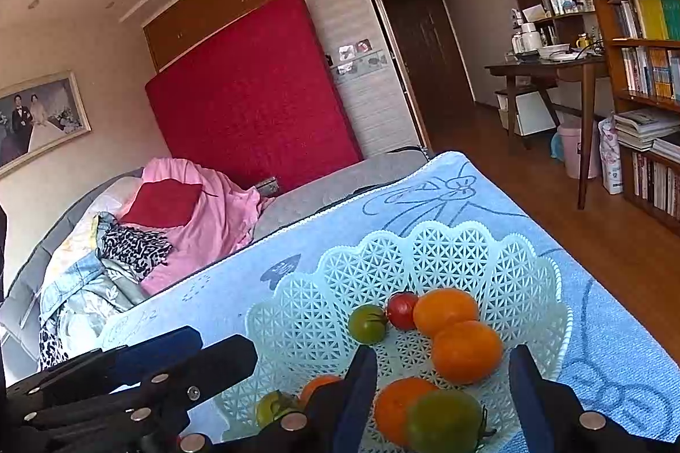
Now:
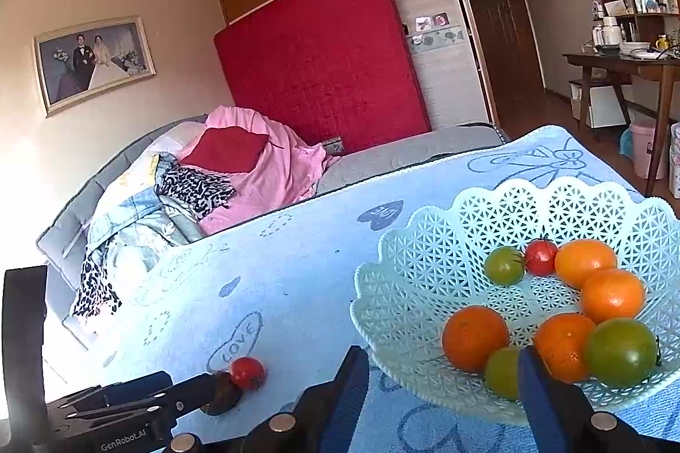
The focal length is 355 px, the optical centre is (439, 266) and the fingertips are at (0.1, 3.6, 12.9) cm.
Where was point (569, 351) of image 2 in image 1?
[399, 422]
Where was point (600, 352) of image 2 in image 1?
[412, 429]
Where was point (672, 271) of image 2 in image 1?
[533, 315]
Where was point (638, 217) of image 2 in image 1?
[500, 256]
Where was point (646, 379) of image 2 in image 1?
out of view
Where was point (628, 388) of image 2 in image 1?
out of view
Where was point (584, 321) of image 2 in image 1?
[423, 385]
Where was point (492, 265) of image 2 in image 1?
[356, 325]
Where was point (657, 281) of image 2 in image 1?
[519, 326]
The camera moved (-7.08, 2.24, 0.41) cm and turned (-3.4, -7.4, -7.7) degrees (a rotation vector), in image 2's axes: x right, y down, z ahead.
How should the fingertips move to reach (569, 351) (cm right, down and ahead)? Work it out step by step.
Same point in image 1: (399, 422)
Lens distortion: too large to triangulate
Depth ≈ 16.1 cm
Right of the camera ≈ 6.4 cm
Down from the camera ≈ 4.1 cm
From the fingertips = (right, down, depth) - fingertips = (6.4, 4.1, 16.1) - (0.1, 3.6, 12.9) = (6.3, 0.5, 3.2) cm
Between the fingers? no
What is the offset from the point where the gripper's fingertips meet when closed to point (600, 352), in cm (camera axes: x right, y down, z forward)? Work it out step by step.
Same point in image 1: (412, 429)
Lens distortion: too large to triangulate
Depth ≈ 14.1 cm
Right of the camera ≈ 7.1 cm
Down from the camera ≈ 3.8 cm
From the fingertips = (right, down, depth) - fingertips = (7.1, 3.8, 14.1) - (0.1, 3.6, 12.9) = (7.0, 0.2, 1.2) cm
Between the fingers? no
